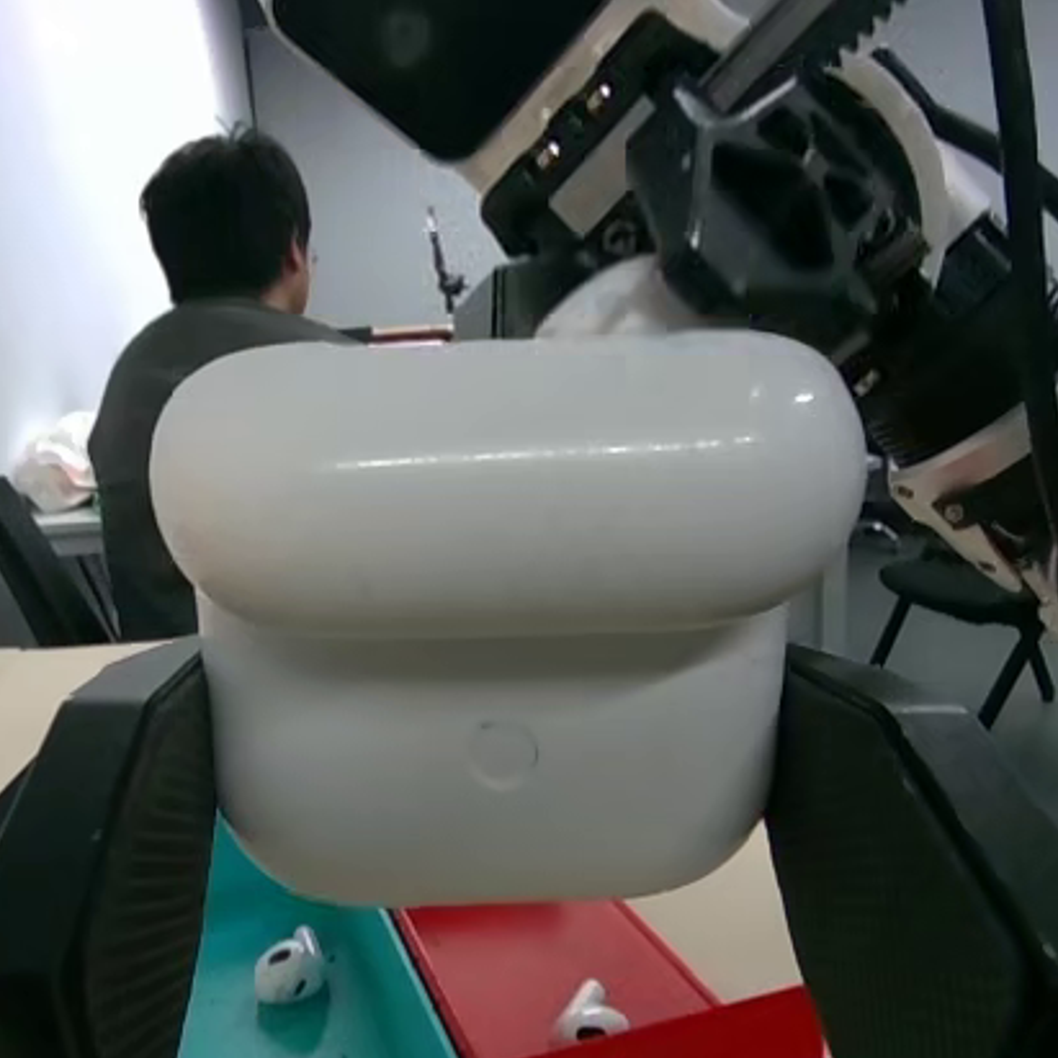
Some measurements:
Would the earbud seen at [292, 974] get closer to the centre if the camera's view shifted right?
no
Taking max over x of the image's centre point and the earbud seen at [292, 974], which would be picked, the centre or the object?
the centre
